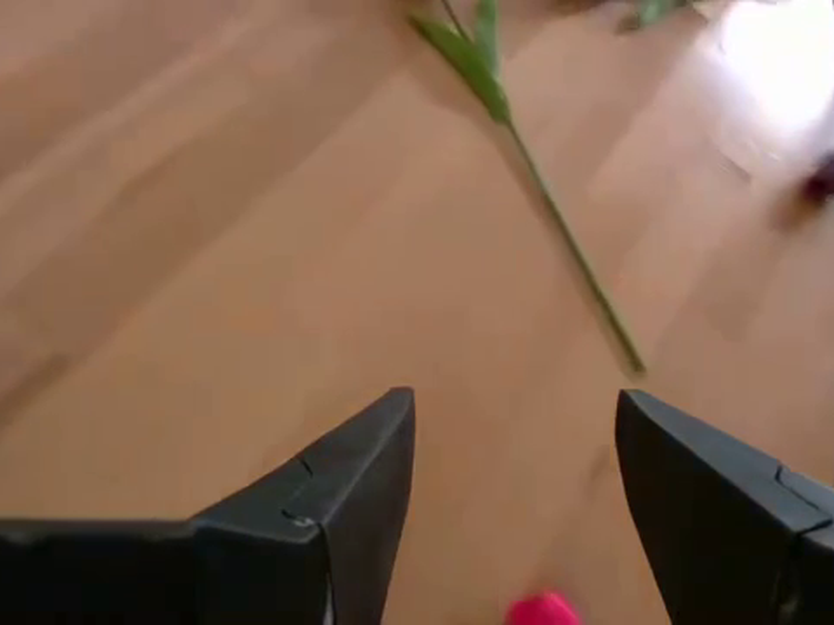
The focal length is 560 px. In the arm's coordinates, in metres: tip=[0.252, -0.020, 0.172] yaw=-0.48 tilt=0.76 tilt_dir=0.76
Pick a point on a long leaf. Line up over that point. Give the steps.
Long leaf: at (456, 49)
Spot straight below the gripper: (362, 484)
Offset right in the picture ~ 0.046 m
Offset up in the picture ~ 0.278 m
Picture right, in the arm's axes = (cos(yaw), sin(yaw)) = (cos(-0.48), sin(-0.48)) = (0.887, -0.462)
Picture up, in the arm's axes = (-sin(yaw), cos(yaw)) = (0.462, 0.887)
Move = offset right * picture right + offset up * picture up = 0.046 * (0.887, -0.462) + 0.278 * (0.462, 0.887) = (0.169, 0.225) m
Target = tip + move = (0.252, -0.020) + (0.169, 0.225) = (0.421, 0.205) m
Distance to move = sqrt(0.169**2 + 0.225**2) = 0.281 m
Lined up before moving (within 0.02 m)? 0.281 >= 0.02, so no
